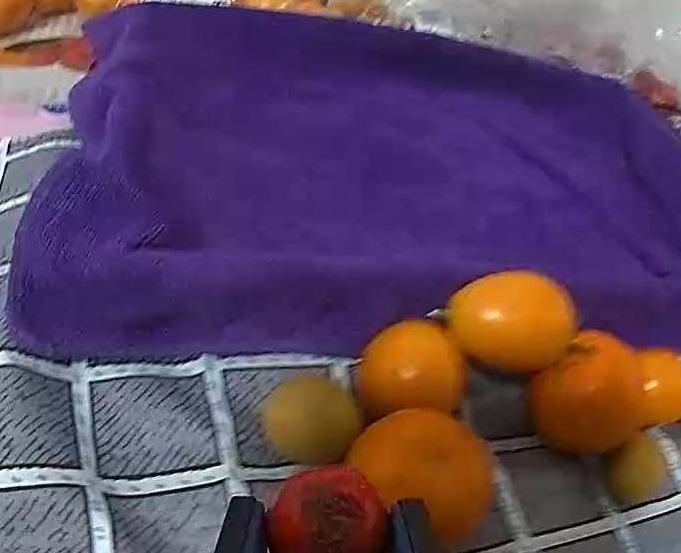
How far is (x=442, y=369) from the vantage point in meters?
0.181

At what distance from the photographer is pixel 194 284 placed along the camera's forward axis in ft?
0.567

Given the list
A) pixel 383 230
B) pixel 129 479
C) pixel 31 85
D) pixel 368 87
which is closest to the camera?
pixel 129 479

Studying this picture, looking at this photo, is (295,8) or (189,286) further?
(295,8)

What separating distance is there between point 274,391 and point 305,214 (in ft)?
0.308

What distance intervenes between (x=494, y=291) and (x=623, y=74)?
0.323m

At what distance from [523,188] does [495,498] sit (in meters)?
0.178

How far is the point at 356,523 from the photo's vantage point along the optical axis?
0.103 meters

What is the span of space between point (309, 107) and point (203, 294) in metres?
0.170

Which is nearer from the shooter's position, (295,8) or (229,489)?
(229,489)

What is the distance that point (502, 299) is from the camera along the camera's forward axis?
18.2 centimetres

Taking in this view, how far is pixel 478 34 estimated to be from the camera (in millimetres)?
393

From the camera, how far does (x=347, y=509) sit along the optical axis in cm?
10.4

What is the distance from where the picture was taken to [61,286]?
0.537 feet

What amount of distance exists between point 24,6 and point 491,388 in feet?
1.157

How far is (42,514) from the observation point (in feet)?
0.453

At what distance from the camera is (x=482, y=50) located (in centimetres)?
36.3

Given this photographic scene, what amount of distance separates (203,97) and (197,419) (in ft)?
0.566

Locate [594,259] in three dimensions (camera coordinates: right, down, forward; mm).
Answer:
(123, -11, 282)

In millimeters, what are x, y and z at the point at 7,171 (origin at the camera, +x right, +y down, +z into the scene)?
(-140, -48, 232)

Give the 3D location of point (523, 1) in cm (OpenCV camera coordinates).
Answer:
(12.2, -18.8, 37.4)

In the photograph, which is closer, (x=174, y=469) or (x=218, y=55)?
(x=174, y=469)

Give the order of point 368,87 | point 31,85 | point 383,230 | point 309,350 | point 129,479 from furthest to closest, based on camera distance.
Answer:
point 368,87 > point 31,85 > point 383,230 > point 309,350 > point 129,479
